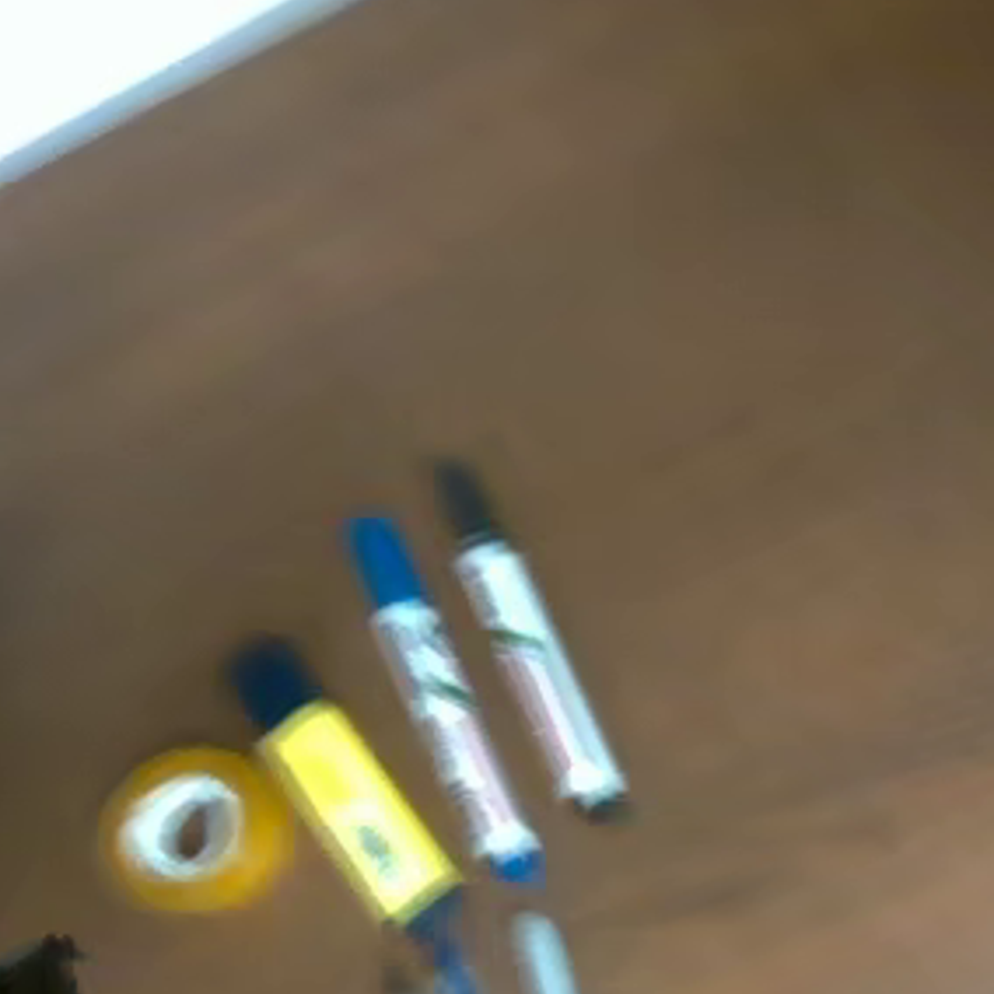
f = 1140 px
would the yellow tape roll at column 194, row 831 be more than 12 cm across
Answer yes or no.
No.

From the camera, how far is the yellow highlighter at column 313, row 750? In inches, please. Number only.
15.0

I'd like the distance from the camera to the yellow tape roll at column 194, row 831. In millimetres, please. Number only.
394

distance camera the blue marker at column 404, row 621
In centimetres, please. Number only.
39.3

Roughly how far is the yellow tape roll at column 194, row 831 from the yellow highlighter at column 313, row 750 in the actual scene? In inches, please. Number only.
2.2

